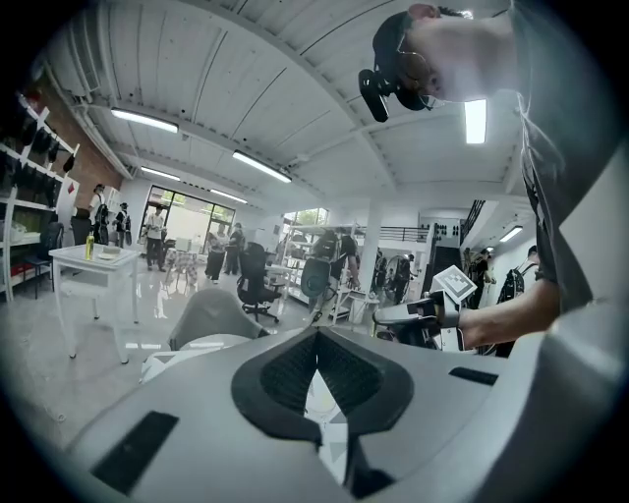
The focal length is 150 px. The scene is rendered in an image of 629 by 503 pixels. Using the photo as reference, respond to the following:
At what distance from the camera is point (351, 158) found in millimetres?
2296

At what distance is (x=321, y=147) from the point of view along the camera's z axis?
2058 millimetres

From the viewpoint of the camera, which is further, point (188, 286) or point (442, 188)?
point (188, 286)

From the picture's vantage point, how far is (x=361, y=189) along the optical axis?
128.82 inches

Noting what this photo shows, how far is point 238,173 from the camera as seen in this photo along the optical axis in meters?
3.364

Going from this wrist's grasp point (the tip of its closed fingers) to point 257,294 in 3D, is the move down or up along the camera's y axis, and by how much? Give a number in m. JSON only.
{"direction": "down", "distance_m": 0.519}

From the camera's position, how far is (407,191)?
8.490 ft

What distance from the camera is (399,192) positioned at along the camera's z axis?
268.2 centimetres

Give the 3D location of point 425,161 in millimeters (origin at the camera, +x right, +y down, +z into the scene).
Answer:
(1751, -1442, 1813)

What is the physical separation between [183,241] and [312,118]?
121.96 inches

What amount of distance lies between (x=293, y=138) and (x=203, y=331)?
105.89 inches

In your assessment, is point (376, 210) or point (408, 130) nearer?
point (408, 130)

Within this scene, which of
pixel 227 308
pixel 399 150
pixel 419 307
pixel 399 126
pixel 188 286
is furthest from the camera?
pixel 188 286

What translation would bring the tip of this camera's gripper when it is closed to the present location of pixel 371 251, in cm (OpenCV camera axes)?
(115.9, -5.4, 280.1)

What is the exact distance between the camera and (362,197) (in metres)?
3.234

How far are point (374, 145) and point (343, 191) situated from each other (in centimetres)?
178.3

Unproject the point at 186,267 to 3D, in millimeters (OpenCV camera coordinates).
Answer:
(-2592, 317, 2425)

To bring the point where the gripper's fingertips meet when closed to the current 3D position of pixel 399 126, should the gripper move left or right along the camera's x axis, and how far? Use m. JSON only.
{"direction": "right", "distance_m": 1.058}

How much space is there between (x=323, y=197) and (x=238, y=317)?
3.747m

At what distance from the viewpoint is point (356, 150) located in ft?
6.824

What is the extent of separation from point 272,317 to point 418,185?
12.101 ft

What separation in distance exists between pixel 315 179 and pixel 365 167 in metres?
1.217

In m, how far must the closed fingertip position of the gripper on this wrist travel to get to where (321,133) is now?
2.509

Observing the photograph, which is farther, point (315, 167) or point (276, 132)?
point (315, 167)

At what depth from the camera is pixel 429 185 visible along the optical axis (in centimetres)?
230.7

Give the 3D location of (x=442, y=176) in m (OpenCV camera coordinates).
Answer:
(2.254, -1.339, 1.956)

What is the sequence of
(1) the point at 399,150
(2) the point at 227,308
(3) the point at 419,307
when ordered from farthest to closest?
(1) the point at 399,150 → (2) the point at 227,308 → (3) the point at 419,307
